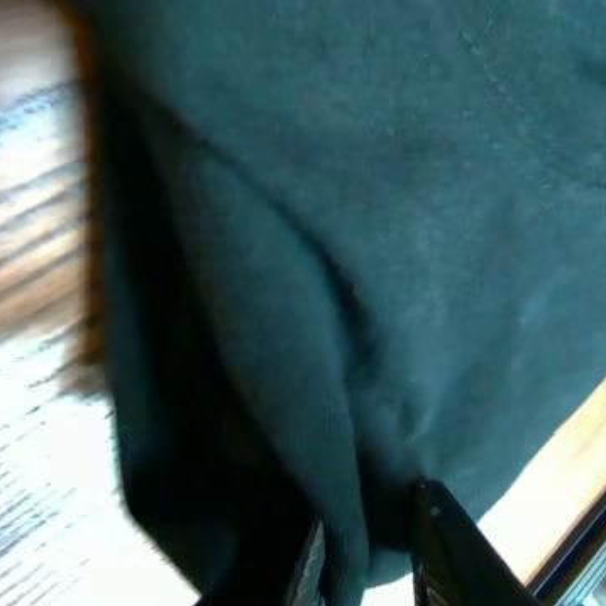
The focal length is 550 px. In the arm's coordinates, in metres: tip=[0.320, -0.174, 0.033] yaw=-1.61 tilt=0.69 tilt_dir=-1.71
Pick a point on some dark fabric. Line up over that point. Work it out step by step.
Dark fabric: at (388, 166)
Where the gripper would land: (247, 375)
Offset right in the image ≈ 0.032 m
Offset up in the image ≈ 0.045 m
Image right, in the arm's axes = (cos(yaw), sin(yaw)) = (cos(-1.61), sin(-1.61)) = (-0.039, -0.999)
Image up, in the arm's axes = (-sin(yaw), cos(yaw)) = (0.999, -0.039)
Move = offset right × image right + offset up × image up = 0.032 × (-0.039, -0.999) + 0.045 × (0.999, -0.039) = (0.044, -0.034) m
Goal = tip + move = (0.320, -0.174) + (0.044, -0.034) = (0.364, -0.208) m
Length of the move = √(0.044² + (-0.034)²) = 0.056 m
Already lined up (within 0.02 m)? 0.056 ≥ 0.02, so no
